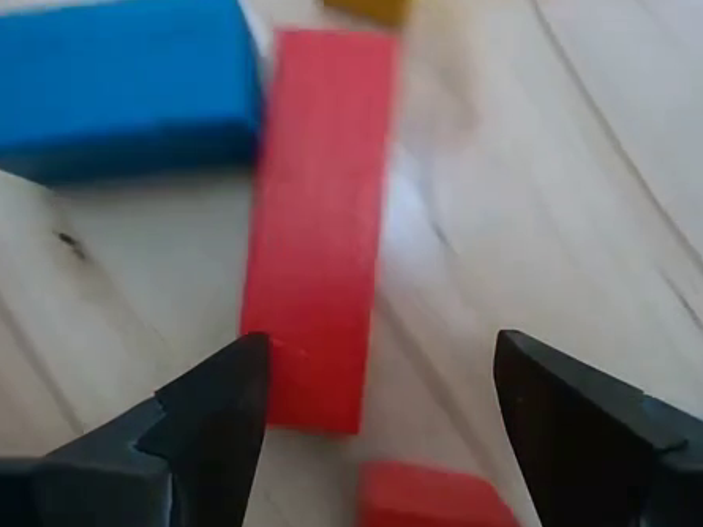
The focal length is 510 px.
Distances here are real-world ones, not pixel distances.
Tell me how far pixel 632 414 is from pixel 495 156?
0.075 meters

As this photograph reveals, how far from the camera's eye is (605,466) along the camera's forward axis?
69 millimetres

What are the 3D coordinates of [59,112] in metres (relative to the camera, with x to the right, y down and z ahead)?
(-0.060, -0.031, 0.102)

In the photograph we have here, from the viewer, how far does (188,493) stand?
0.063 m

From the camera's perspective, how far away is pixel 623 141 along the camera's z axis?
128mm

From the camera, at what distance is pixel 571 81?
0.130m

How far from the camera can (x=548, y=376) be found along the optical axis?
8.3cm

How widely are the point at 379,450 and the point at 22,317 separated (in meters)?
0.097

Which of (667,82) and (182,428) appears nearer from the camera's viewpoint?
(182,428)

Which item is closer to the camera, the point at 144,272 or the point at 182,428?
the point at 182,428

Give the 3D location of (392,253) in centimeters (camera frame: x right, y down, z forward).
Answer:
(1.0, -0.3, 12.7)

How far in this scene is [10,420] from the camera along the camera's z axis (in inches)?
4.95

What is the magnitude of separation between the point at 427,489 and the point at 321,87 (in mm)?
90

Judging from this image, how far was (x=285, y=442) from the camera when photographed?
0.124 m

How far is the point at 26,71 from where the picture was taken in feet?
0.337

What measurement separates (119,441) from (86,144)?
2.70 inches

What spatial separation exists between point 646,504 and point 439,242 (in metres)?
0.075

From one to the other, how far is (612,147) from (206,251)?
0.104m

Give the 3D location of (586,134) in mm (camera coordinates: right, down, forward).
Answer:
(58, -32, 129)

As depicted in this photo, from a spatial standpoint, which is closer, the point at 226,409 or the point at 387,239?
the point at 226,409

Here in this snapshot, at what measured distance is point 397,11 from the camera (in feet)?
0.412
